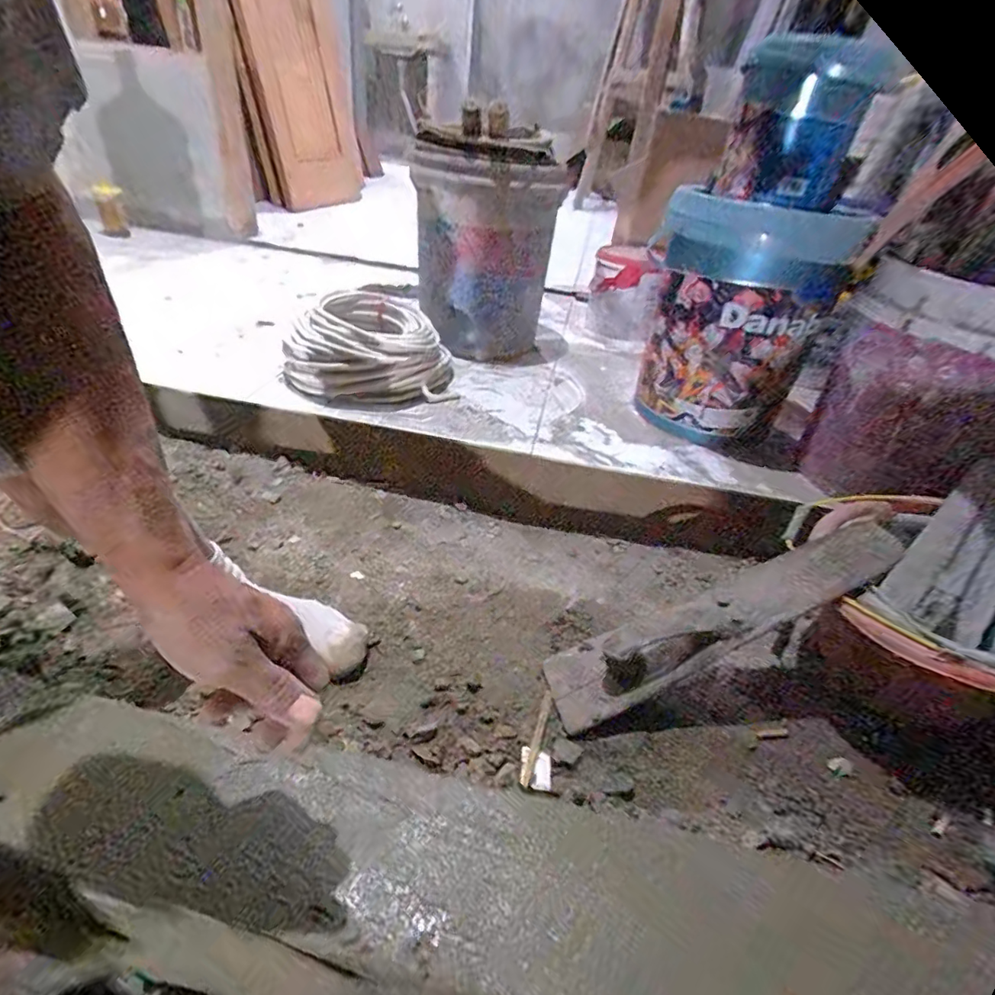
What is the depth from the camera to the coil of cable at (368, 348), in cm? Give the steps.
Opposite edges: (282, 350), (451, 355)
True span across the line of sight ≈ 32.2 cm
Span in the image = sqrt((451 - 282)^2 + (355 - 350)^2) = 169 px
Focal length ≈ 530 px
Depth = focal length * true span / span in the image = 530 * 32.2 / 169 = 101.0 cm
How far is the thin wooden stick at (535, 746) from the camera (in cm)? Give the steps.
Opposite edges: (548, 691), (522, 788)
True span across the line of sight ≈ 11.8 cm
Span in the image = sqrt((548 - 522)^2 + (788 - 691)^2) = 100 px
Depth = focal length * true span / span in the image = 530 * 11.8 / 100 = 62.5 cm
